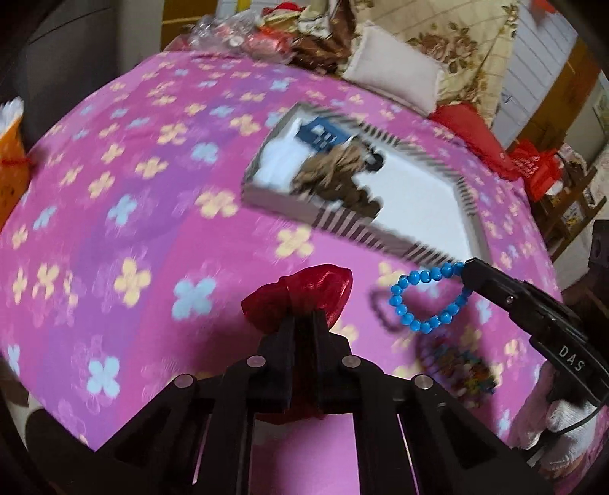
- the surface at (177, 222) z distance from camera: 20.4 cm
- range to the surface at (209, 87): 37.0 cm
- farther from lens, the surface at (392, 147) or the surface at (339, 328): The surface at (392, 147)
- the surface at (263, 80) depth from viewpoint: 43.6 cm
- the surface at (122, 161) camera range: 22.3 cm
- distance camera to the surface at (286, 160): 22.2 cm
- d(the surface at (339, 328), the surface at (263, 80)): 55.1 cm
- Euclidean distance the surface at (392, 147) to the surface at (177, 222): 35.1 cm
